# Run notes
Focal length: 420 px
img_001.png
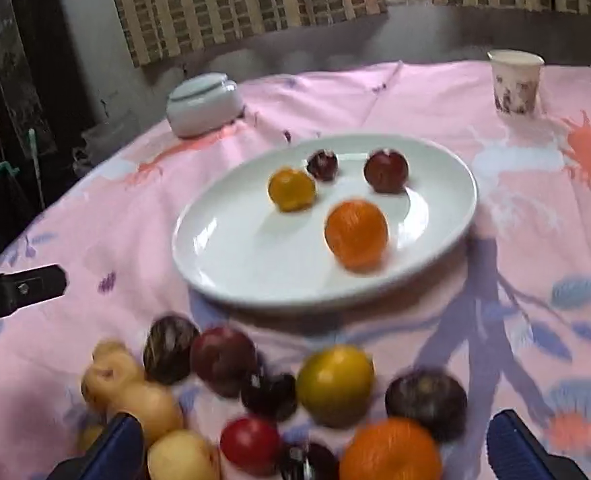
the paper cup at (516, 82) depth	433 mm
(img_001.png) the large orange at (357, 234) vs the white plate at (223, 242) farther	The white plate
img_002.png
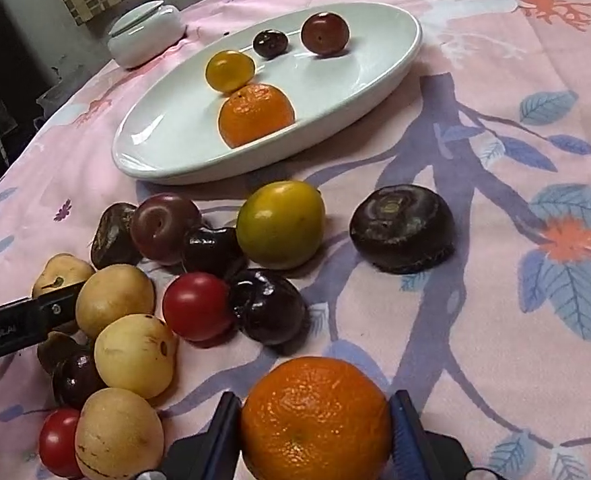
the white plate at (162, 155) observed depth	313 mm
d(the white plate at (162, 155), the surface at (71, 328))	158 mm
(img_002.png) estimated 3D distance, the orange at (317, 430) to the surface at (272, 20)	403 mm
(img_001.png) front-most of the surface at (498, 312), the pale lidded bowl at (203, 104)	The surface at (498, 312)
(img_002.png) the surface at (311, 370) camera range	110 mm
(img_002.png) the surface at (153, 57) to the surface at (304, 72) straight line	416 mm
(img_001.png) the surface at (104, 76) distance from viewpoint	1564 mm
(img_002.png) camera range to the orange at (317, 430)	96 mm
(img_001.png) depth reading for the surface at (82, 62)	1545 mm
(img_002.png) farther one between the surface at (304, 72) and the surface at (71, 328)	The surface at (304, 72)
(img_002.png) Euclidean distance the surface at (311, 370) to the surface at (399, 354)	48 mm
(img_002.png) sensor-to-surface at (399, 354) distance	144 mm
